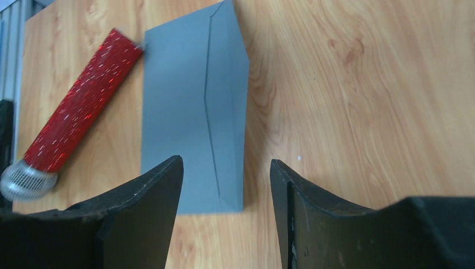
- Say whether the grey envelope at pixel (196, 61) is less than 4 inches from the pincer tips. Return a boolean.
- False
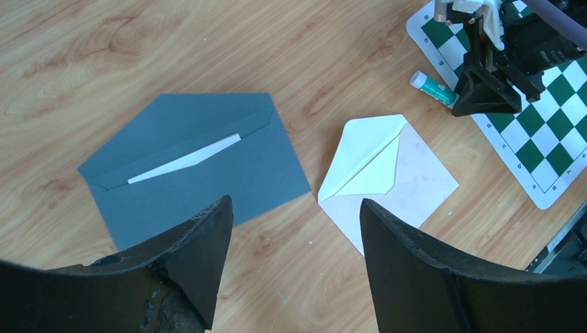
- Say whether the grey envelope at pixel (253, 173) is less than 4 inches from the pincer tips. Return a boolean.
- False
